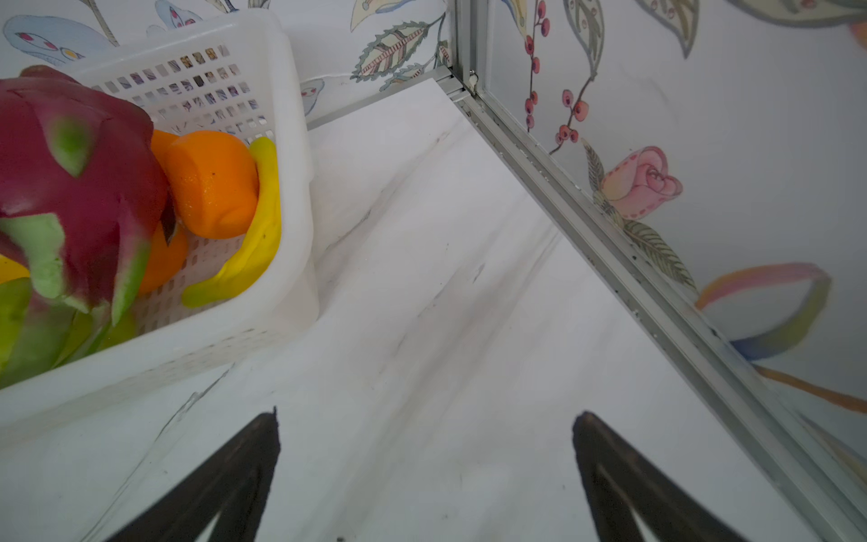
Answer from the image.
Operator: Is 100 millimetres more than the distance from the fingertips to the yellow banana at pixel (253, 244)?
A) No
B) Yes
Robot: A)
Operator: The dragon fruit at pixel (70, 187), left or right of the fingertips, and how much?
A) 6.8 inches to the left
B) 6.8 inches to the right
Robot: A)
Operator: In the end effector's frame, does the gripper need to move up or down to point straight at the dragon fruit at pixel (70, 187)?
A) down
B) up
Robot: B)
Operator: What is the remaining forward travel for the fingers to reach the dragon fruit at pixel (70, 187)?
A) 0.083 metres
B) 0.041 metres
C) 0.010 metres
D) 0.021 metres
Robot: A)
